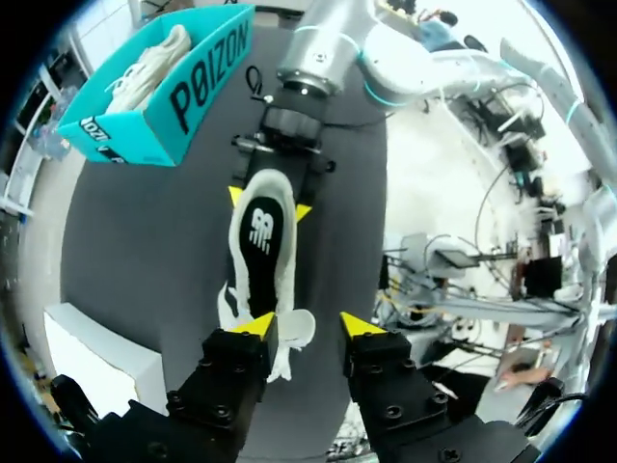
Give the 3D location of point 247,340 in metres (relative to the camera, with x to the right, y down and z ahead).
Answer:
(-0.030, 0.049, 0.085)

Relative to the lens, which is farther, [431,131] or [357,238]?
[431,131]

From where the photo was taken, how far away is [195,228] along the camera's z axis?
0.29m

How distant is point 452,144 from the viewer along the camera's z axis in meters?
1.66

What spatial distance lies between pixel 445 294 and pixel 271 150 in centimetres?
106.7

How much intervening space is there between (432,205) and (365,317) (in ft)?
4.68

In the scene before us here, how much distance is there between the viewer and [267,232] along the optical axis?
0.28 meters

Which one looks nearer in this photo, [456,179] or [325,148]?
[325,148]

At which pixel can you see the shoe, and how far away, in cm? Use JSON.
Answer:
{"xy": [258, 260], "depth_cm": 27.4}

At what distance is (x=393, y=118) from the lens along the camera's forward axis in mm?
1446

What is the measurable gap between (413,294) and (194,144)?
1239 mm

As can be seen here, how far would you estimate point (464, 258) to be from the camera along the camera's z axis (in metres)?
0.88

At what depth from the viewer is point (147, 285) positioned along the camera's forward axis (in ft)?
0.83

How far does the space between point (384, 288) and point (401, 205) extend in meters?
0.60

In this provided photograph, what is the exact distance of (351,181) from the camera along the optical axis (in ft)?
1.22

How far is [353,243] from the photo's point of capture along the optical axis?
354 mm

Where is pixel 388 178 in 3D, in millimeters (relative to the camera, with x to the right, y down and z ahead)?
(553, -410, 1312)

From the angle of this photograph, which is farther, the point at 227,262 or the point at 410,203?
the point at 410,203
